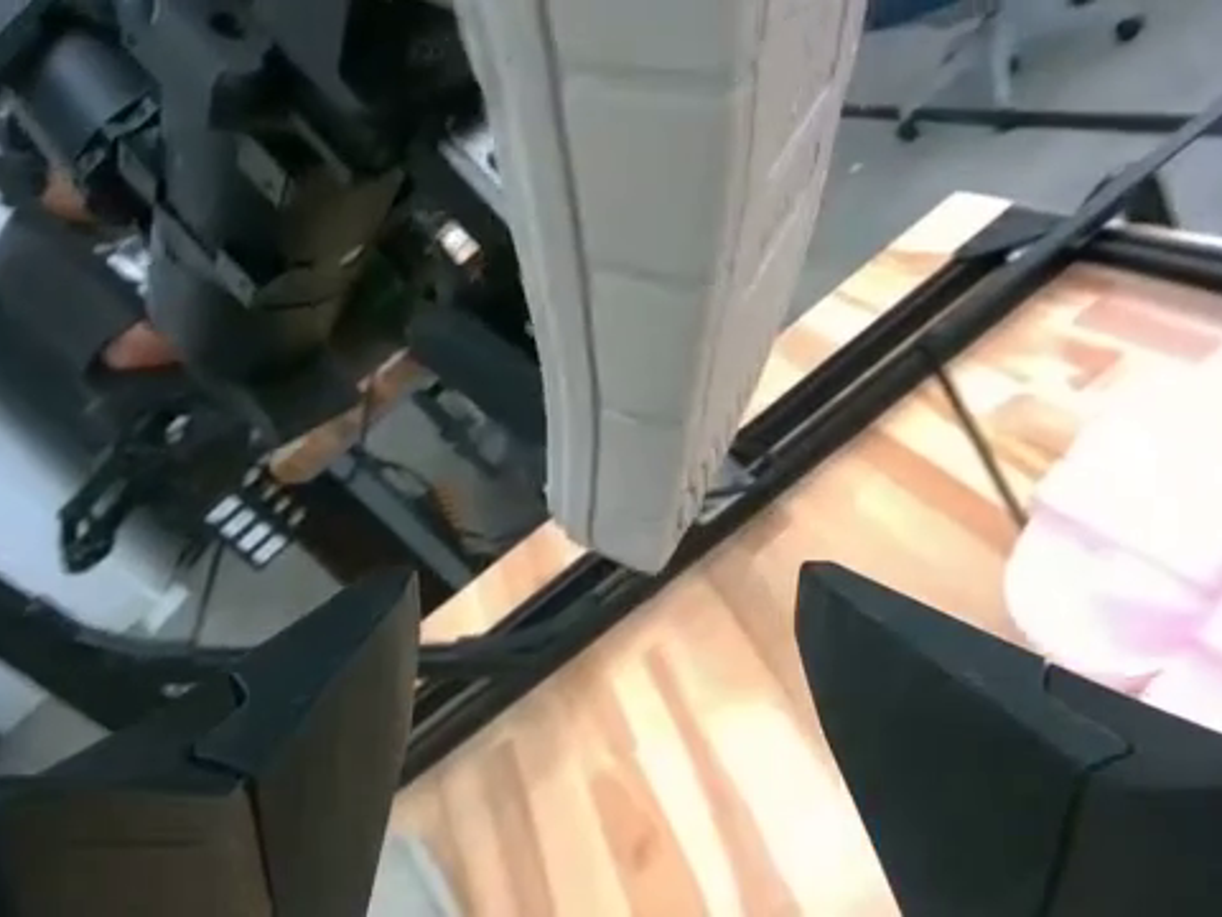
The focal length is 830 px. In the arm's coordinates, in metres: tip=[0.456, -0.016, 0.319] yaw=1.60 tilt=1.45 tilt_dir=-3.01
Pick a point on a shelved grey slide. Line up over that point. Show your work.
Shelved grey slide: at (665, 100)
Spot straight below the gripper: below the image
Gap right in the image ~ 0.037 m
Gap up in the image ~ 0.010 m
Image right, in the arm's axes = (cos(yaw), sin(yaw)) = (cos(1.60), sin(1.60)) = (-0.029, 1.000)
Image up, in the arm's axes = (-sin(yaw), cos(yaw)) = (-1.000, -0.029)
Move = gap right * image right + gap up * image up = 0.037 * (-0.029, 1.000) + 0.010 * (-1.000, -0.029) = (-0.011, 0.037) m
Target = tip + move = (0.456, -0.016) + (-0.011, 0.037) = (0.445, 0.021) m
Distance to move = sqrt((-0.011)**2 + 0.037**2) = 0.039 m
Already lined up (within 0.02 m)? 0.039 >= 0.02, so no
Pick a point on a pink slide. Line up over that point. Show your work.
Pink slide: at (1185, 587)
Spot straight below the gripper: below the image
Gap right in the image ~ 0.103 m
Gap up in the image ~ 0.158 m
Image right, in the arm's axes = (cos(yaw), sin(yaw)) = (cos(1.60), sin(1.60)) = (-0.029, 1.000)
Image up, in the arm's axes = (-sin(yaw), cos(yaw)) = (-1.000, -0.029)
Move = gap right * image right + gap up * image up = 0.103 * (-0.029, 1.000) + 0.158 * (-1.000, -0.029) = (-0.161, 0.098) m
Target = tip + move = (0.456, -0.016) + (-0.161, 0.098) = (0.295, 0.082) m
Distance to move = sqrt((-0.161)**2 + 0.098**2) = 0.188 m
Already lined up (within 0.02 m)? 0.188 >= 0.02, so no
